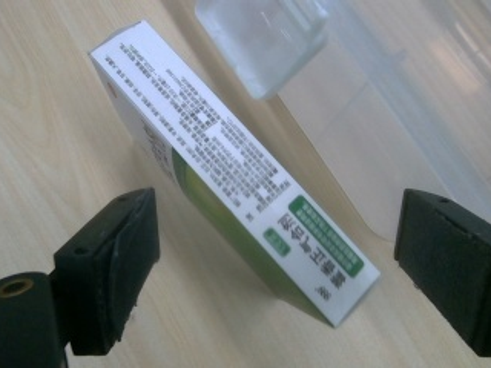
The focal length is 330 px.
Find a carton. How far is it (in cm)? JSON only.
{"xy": [229, 177], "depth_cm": 12.0}
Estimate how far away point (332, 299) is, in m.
0.12
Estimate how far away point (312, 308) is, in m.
0.12
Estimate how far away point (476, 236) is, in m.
0.07
